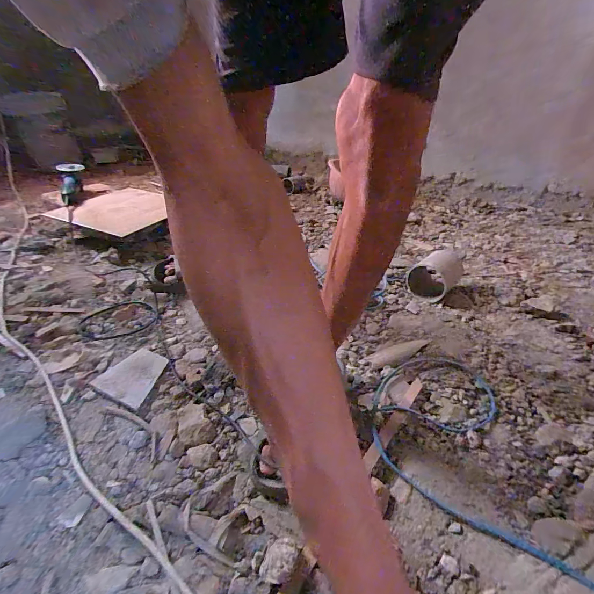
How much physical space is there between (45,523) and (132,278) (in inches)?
26.90

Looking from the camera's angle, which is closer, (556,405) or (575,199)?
(556,405)

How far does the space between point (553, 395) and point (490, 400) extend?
0.416 ft

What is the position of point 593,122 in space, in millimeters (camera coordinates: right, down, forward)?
(1423, -840, 1640)

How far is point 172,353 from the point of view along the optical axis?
78.5 centimetres

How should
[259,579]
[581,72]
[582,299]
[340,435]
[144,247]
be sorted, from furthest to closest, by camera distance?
[581,72]
[144,247]
[582,299]
[259,579]
[340,435]

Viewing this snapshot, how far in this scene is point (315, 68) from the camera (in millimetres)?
609

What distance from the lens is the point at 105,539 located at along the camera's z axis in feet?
1.520

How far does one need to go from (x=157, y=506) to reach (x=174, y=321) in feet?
1.524

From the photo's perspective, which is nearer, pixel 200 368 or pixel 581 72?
pixel 200 368

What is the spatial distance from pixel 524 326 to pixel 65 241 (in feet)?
4.823

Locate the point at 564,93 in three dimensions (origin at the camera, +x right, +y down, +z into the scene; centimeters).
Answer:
(126.2, -96.0, 160.9)

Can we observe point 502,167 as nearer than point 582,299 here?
No

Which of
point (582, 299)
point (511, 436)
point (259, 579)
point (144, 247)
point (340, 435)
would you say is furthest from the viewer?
point (144, 247)

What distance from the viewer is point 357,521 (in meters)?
0.182

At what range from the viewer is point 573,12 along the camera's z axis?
1.475 metres

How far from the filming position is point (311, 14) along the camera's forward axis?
57.3cm

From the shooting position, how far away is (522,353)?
30.62 inches

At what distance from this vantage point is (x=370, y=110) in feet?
1.058

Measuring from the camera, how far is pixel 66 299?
3.083ft

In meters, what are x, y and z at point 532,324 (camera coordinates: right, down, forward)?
(0.593, 0.068, 0.860)

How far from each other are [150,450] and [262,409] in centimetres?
49.9

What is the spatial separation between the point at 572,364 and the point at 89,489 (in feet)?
3.103
